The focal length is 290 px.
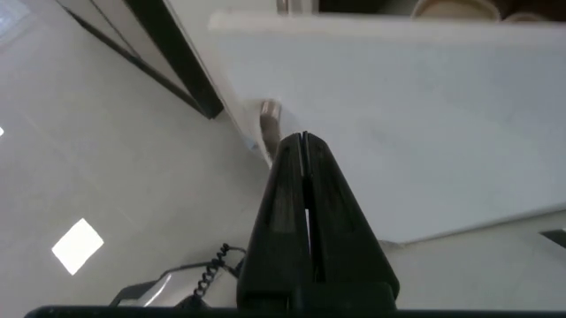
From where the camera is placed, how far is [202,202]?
1068 mm

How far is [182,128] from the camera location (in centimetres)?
117.3

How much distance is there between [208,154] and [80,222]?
54.4 cm

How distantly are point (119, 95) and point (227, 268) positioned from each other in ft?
3.067

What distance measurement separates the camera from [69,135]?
121.8 centimetres

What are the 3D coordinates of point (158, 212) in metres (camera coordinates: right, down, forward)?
(-0.459, 0.202, 1.072)

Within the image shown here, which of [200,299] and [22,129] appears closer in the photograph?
[200,299]

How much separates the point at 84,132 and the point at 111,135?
0.132 metres

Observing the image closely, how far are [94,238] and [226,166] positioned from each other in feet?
1.833

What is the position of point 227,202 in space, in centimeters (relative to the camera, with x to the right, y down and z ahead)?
(-19.9, 16.3, 105.9)

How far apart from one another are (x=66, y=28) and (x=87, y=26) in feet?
0.792

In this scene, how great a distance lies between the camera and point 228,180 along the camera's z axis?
3.557 ft

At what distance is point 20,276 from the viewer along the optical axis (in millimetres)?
1042

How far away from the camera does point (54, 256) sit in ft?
3.456

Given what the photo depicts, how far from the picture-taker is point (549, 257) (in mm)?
861

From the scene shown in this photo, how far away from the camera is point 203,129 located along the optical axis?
3.807 ft

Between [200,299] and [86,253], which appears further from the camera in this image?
[86,253]

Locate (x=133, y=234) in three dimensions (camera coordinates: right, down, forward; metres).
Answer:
(-0.546, 0.280, 1.054)

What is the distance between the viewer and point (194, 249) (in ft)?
3.325

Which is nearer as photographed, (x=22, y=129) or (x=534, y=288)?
(x=534, y=288)

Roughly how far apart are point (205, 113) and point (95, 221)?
58.7 cm
